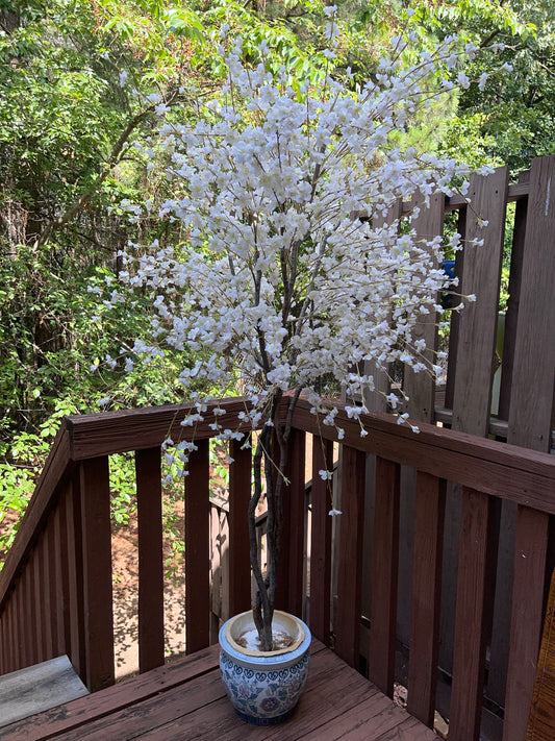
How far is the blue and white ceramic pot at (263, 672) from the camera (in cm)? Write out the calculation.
Opposite edges: (274, 611), (273, 722)
True size ≈ 25.4 cm
Size in the image = √((274 − 273)² + (722 − 611)²) = 111 px
Focal length ≈ 510 px
Distance = focal length × true size / size in the image = 510 × 25.4 / 111 = 116.7 cm
